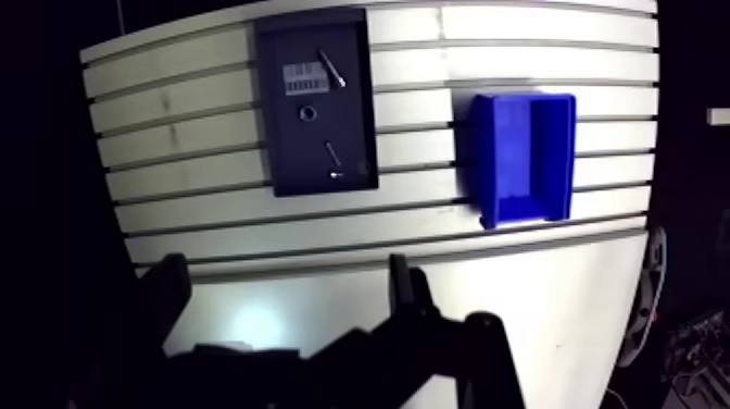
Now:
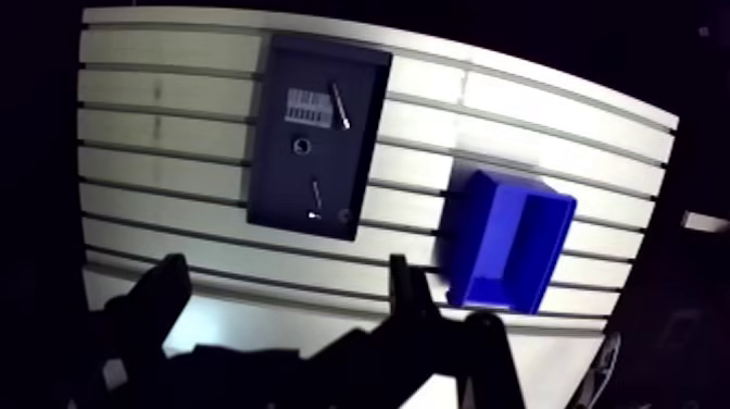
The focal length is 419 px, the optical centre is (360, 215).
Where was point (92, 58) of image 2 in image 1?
[99, 91]
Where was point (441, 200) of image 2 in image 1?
[450, 131]
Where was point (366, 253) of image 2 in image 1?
[393, 199]
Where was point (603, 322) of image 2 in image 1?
[642, 218]
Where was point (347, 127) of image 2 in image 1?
[343, 86]
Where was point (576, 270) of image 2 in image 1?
[598, 170]
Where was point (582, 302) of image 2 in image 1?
[614, 202]
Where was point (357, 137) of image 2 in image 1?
[356, 93]
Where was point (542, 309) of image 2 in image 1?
[575, 216]
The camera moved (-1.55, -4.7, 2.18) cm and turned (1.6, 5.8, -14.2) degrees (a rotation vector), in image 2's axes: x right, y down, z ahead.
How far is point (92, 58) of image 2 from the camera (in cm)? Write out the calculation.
In image 1: (99, 91)
Lens distortion: too large to triangulate
Depth by eye ≈ 40.5 cm
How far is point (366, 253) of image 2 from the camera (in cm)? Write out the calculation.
In image 1: (393, 199)
Lens distortion: small
With the camera's turn undone = (393, 199) rotated by (-1.6, -5.8, 14.2) degrees = (352, 214)
Parallax in y = 214 − 253 = -39 px
Pixels from centre = 214 − 215 = -1 px
Depth = (focal length × move down − pixels from centre × move ahead) / parallax = (419 × (-4.7) − (-1) × 2.18) / (-39) = (-1969.3 − (-2.18)) / (-39) = -1967.12 / (-39) = 50.4 cm
